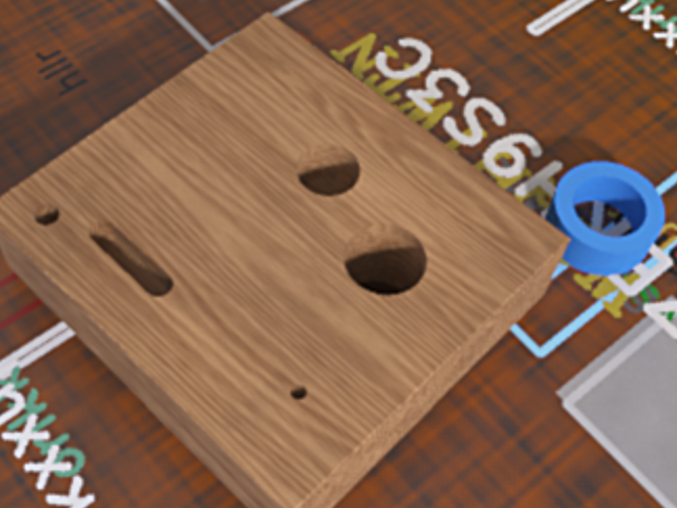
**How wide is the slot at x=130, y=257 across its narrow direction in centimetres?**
1.1 cm

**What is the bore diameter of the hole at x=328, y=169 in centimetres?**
2.6 cm

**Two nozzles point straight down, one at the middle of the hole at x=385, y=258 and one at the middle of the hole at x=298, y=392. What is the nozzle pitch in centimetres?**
6.4 cm

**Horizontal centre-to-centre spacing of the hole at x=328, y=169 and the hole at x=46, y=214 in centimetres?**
11.1 cm

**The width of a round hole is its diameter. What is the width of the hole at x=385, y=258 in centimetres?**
3.2 cm

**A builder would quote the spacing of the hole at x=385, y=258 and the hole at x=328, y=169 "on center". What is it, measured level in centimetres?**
4.7 cm

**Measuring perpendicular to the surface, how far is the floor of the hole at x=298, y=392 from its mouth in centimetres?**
0.8 cm

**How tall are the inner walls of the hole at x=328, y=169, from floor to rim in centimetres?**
2.3 cm

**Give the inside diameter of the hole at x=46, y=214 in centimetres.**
1.0 cm

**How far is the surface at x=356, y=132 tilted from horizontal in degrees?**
0 degrees

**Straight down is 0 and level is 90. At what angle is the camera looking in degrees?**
32 degrees

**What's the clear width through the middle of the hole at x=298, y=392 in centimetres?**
0.6 cm

